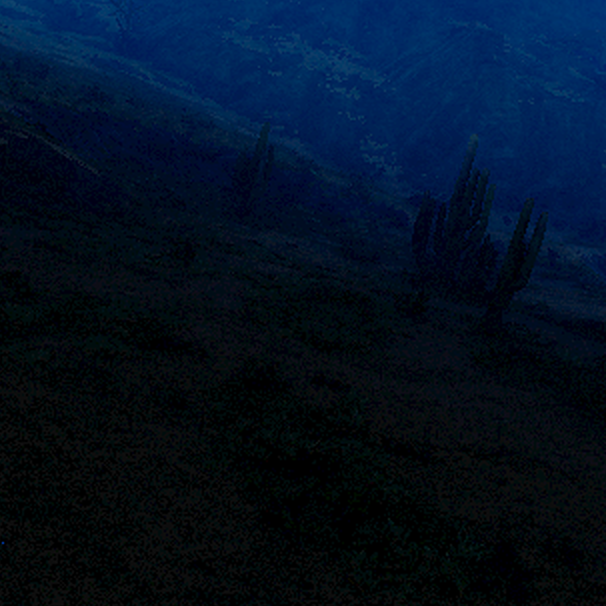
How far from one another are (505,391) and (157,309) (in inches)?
253

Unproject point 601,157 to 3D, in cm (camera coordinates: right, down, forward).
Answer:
(2603, -1262, 5515)

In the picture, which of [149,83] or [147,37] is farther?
[147,37]

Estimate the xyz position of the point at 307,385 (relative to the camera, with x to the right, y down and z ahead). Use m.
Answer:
(0.08, 1.22, 9.34)

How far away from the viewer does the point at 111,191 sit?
2180 cm

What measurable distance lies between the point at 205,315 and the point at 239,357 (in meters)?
2.33

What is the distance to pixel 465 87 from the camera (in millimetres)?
62511

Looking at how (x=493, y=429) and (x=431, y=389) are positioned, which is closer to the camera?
(x=493, y=429)

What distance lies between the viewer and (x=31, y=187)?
1860cm

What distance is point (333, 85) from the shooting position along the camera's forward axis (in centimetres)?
6425

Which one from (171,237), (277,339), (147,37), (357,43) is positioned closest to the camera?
(277,339)

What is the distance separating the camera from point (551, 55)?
7174cm

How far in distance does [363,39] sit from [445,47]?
11837mm

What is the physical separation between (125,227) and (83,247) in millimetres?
4958

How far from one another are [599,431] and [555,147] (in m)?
51.4

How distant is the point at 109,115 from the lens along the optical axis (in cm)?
3290

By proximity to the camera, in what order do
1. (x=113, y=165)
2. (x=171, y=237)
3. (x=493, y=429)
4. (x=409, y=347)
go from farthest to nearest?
1. (x=113, y=165)
2. (x=171, y=237)
3. (x=409, y=347)
4. (x=493, y=429)

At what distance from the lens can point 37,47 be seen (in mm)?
52819

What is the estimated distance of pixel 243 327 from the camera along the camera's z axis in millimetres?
11797

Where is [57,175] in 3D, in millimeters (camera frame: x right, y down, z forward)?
(-7188, -3707, 19637)

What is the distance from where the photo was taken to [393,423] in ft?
28.1

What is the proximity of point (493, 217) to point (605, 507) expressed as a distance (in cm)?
4469

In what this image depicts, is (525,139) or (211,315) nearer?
(211,315)
